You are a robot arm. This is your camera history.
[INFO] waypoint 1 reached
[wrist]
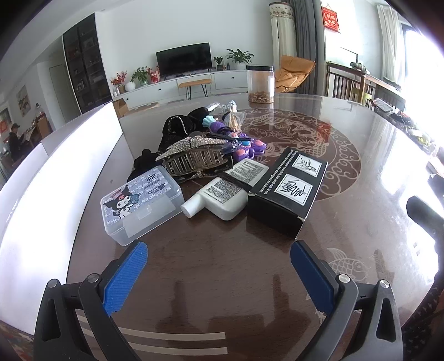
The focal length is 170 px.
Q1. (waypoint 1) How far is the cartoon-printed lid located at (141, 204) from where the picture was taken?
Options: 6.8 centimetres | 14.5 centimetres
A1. 14.5 centimetres

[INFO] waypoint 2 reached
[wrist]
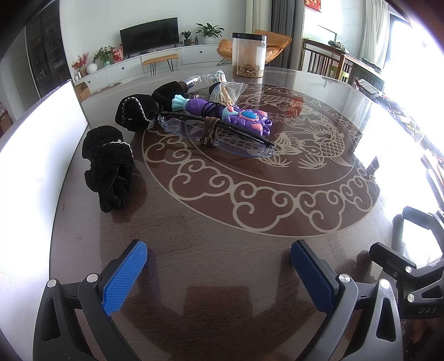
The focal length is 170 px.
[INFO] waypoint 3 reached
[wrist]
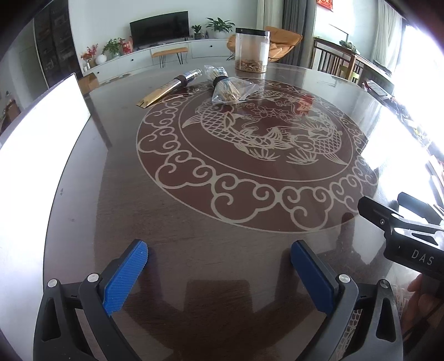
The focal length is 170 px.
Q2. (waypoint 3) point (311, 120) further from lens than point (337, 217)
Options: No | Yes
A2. Yes

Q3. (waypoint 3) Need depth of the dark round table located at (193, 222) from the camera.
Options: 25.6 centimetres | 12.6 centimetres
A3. 12.6 centimetres

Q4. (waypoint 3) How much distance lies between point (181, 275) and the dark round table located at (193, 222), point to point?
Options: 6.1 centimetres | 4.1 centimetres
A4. 4.1 centimetres

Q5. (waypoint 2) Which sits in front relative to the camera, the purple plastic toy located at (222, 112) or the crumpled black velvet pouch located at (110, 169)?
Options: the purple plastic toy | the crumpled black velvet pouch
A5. the crumpled black velvet pouch

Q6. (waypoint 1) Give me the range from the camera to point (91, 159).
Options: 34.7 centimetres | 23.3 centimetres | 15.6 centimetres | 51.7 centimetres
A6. 23.3 centimetres

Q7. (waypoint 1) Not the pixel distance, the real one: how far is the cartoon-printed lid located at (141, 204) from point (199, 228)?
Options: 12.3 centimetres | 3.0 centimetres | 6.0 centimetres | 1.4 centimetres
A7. 6.0 centimetres

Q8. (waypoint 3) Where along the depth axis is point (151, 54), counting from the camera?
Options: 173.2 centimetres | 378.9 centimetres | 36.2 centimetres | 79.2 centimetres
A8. 173.2 centimetres

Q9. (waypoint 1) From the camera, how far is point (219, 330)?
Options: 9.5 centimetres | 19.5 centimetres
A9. 9.5 centimetres

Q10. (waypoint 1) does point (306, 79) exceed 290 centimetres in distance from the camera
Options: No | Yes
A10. No

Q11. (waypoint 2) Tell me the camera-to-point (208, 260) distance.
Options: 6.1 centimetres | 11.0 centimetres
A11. 11.0 centimetres

